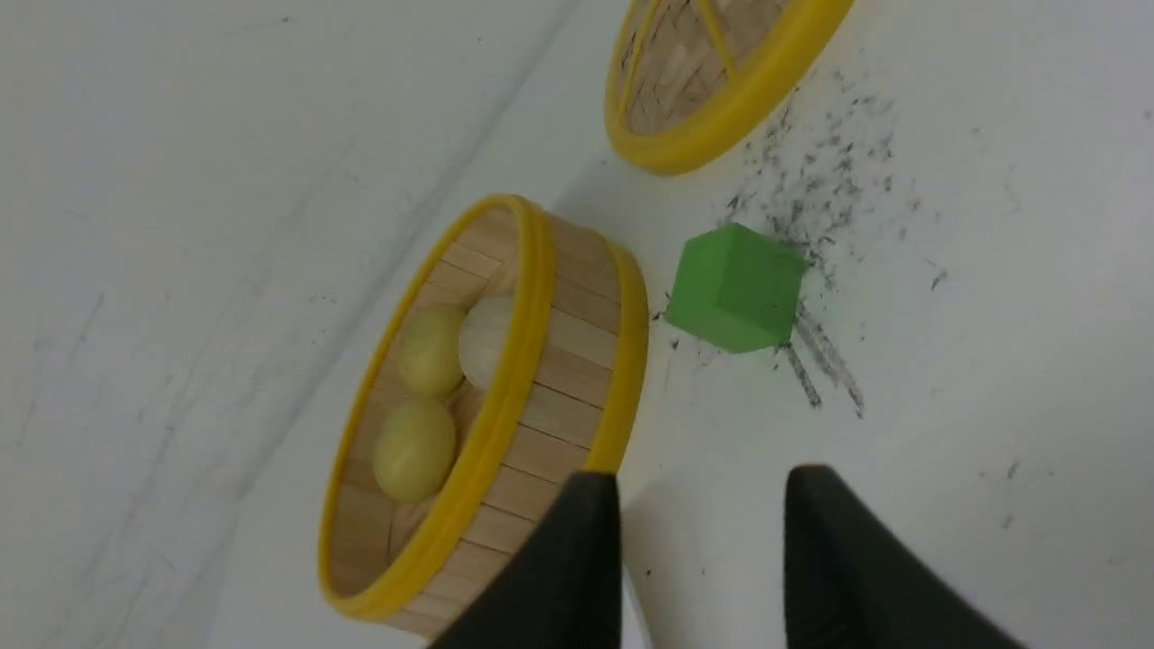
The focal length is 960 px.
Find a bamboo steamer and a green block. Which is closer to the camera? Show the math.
Bamboo steamer: pixel (410, 557), depth ≈ 39.5 cm
Green block: pixel (739, 272), depth ≈ 33.6 cm
Compare the depths: 33.6 < 39.5
Closer to the camera: green block
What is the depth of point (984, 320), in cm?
26.8
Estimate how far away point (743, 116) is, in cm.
42.4
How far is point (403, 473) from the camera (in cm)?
49.6
